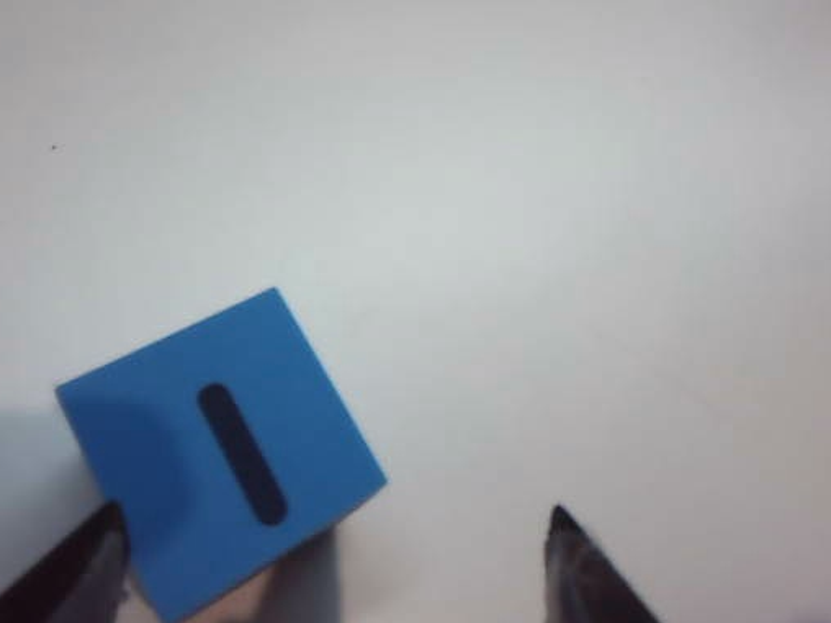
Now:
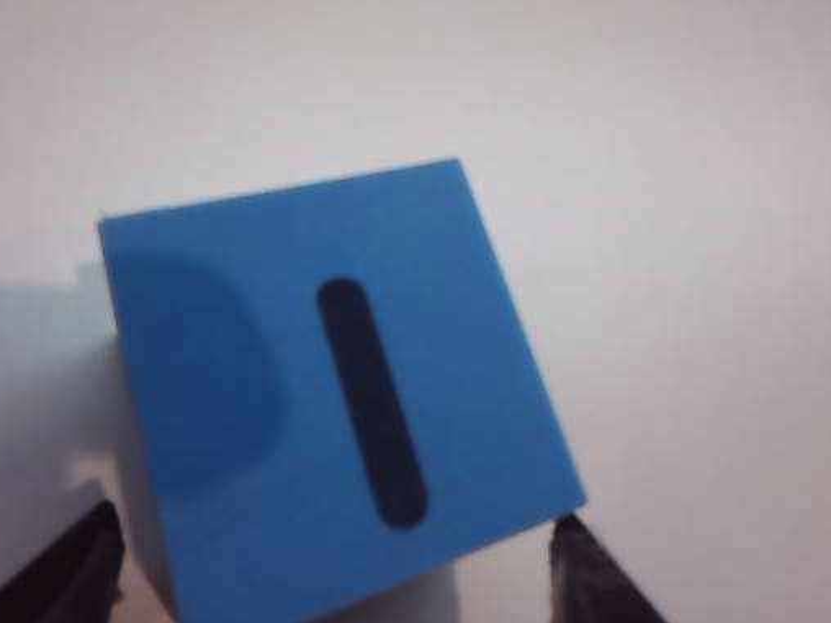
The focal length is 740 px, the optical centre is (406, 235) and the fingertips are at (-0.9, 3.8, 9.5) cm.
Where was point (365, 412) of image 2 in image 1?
[240, 463]
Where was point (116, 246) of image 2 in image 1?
[69, 400]
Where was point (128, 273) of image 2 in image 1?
[81, 416]
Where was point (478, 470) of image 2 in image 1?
[316, 481]
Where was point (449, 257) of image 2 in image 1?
[278, 354]
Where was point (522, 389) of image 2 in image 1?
[337, 425]
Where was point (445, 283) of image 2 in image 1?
[278, 371]
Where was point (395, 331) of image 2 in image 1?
[250, 409]
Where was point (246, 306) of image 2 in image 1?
[154, 417]
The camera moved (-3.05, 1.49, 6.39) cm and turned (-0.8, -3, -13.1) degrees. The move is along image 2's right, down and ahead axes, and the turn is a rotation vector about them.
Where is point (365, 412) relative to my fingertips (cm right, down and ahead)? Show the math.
Same point in image 1: (240, 463)
Lens distortion: small
With the camera's turn undone = (240, 463) rotated by (0.8, 3, 13.1) degrees = (235, 411)
Parallax in x = 235 - 365 = -130 px
Pixels from centre = 235 - 406 = -171 px
Depth = (focal length × move right - pixels from centre × move ahead) / parallax = (740 × (-3.05) - (-171) × 6.39) / (-130) = (-2257 - (-1092.69)) / (-130) = -1164.31 / (-130) = 9.0 cm
Right of the camera = (x - centre x) × depth / focal length = (365 - 406) × 9.0 / 740 = -0.5 cm
Down from the camera = (y - centre y) × depth / focal length = (412 - 235) × 9.0 / 740 = 2.2 cm
Offset = (right, down, depth) - fingertips = (-0.5, 2.2, 9.0) - (-0.9, 3.8, 9.5) = (0.4, -1.6, -0.5) cm
Would the fingertips close on that exact spot? maybe
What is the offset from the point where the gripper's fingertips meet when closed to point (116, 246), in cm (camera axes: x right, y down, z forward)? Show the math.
Same point in image 1: (69, 400)
Lens distortion: small
With the camera's turn undone = (69, 400) rotated by (0.8, 3, 13.1) degrees = (89, 311)
Parallax in y = 311 - 246 = 65 px
Pixels from centre = 311 - 235 = 76 px
Depth = (focal length × move down - pixels from centre × move ahead) / parallax = (740 × 1.49 - 76 × 6.39) / 65 = (1102.6 - 485.64) / 65 = 616.96 / 65 = 9.5 cm
Right of the camera = (x - centre x) × depth / focal length = (116 - 406) × 9.5 / 740 = -3.7 cm
Down from the camera = (y - centre y) × depth / focal length = (246 - 235) × 9.5 / 740 = 0.1 cm
Offset = (right, down, depth) - fingertips = (-3.7, 0.1, 9.5) - (-0.9, 3.8, 9.5) = (-2.8, -3.7, 0.0) cm
Would the fingertips close on that exact spot? no
